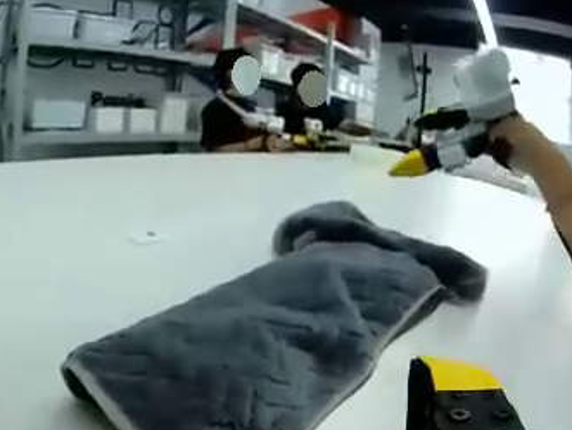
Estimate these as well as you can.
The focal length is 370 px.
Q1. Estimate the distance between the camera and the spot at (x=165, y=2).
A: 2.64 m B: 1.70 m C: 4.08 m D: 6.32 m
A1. A

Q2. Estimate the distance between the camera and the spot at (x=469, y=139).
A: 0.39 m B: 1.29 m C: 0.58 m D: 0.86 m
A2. A

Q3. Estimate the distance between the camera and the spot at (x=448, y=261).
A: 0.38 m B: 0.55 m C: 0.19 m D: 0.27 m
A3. A

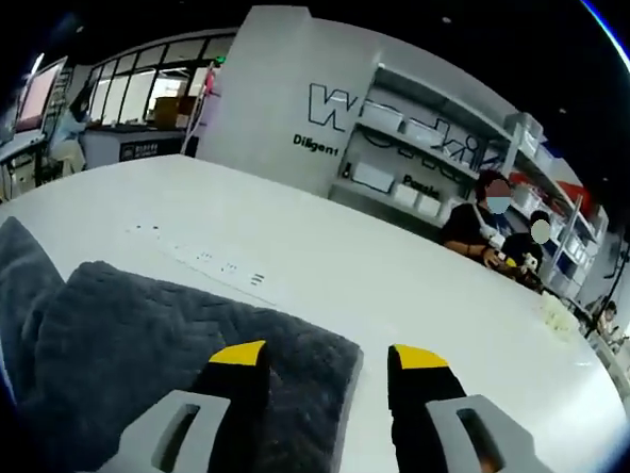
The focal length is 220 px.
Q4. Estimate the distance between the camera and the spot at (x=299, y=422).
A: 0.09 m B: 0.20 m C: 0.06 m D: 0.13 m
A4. D

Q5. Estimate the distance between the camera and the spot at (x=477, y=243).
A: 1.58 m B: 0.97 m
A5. B

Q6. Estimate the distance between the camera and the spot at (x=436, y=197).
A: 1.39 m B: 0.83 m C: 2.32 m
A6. C

